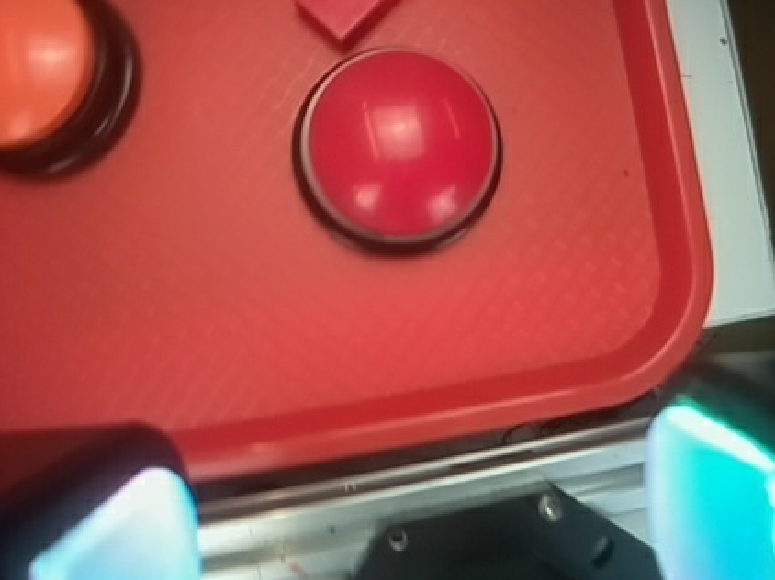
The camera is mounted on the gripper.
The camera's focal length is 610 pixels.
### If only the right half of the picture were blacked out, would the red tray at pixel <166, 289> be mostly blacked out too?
no

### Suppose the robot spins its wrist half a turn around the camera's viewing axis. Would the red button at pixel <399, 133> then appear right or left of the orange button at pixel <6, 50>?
left

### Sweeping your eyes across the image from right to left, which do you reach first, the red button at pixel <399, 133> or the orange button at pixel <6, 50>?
the red button

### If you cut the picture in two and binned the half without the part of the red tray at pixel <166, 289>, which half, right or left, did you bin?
right

